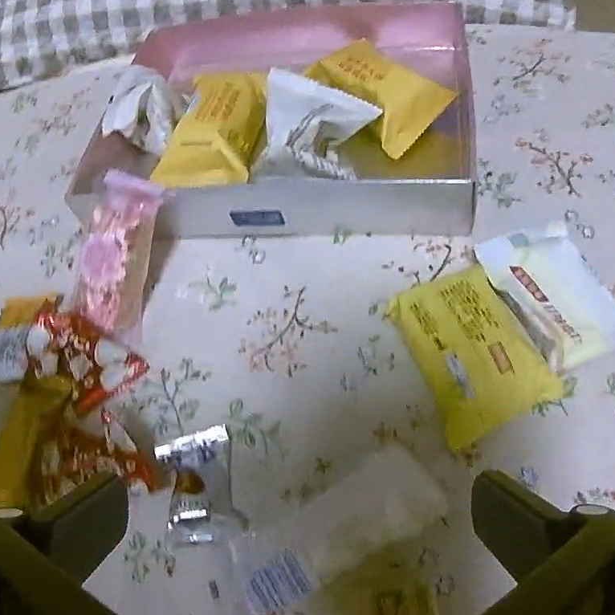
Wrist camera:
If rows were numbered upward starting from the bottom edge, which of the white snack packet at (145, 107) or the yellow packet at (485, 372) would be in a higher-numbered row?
The white snack packet
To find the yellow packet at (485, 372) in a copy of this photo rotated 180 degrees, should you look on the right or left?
Left
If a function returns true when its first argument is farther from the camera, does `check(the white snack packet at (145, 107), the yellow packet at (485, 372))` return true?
Yes
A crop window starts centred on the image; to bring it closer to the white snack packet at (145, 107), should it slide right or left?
Left
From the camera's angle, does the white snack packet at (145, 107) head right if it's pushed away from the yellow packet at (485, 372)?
No
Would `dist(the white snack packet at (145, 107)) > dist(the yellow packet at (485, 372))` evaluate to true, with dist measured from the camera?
Yes
